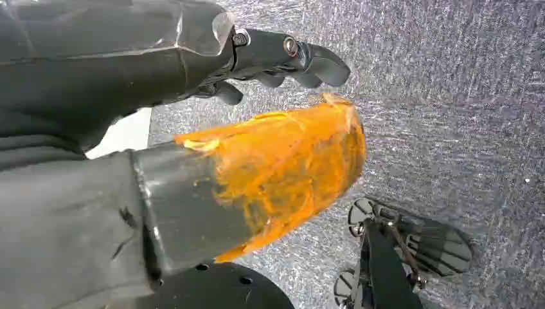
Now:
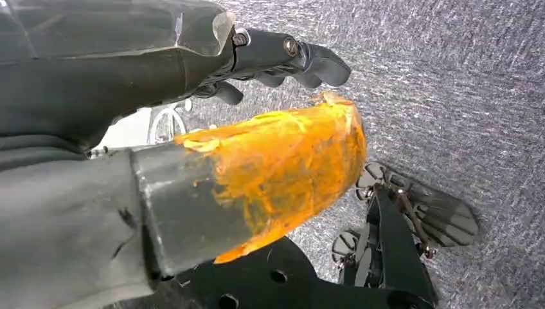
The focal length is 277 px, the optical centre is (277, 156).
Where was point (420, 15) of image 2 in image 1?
[382, 60]
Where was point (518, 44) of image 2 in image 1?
[469, 78]
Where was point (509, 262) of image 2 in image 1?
[509, 285]
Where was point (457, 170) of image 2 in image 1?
[441, 197]
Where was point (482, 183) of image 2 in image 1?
[467, 207]
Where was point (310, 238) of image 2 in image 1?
[311, 283]
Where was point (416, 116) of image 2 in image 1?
[393, 149]
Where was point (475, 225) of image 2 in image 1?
[469, 250]
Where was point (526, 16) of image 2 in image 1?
[470, 54]
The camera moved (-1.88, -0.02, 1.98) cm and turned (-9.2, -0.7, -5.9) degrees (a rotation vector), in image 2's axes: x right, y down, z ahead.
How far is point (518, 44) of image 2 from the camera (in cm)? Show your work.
Same point in image 1: (469, 78)
Lens distortion: small
With the camera's turn undone = (469, 78) rotated by (9.2, 0.7, 5.9) degrees = (495, 49)
Shift in x = 495 - 518 = -23 px
Pixels from centre = 495 - 277 = 218 px
Depth = (focal length · move right - pixels from centre · move ahead) / shift = (277 · (-1.88) - 218 · 1.98) / (-23) = (-520.76 - 431.64) / (-23) = -952.4 / (-23) = 41.4 cm
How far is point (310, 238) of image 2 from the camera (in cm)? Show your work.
Same point in image 1: (311, 283)
Lens distortion: small
With the camera's turn undone = (311, 283) rotated by (9.2, 0.7, 5.9) degrees = (302, 235)
Shift in x = 302 - 310 = -8 px, too small to triangulate
Depth by eye ≈ 70.2 cm
